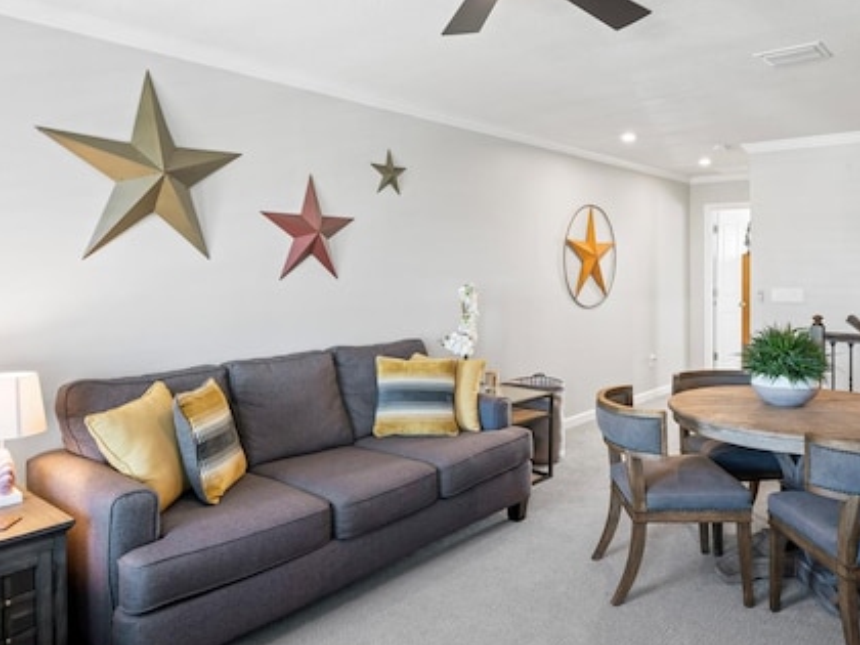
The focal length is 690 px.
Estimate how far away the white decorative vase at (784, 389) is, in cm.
316.2
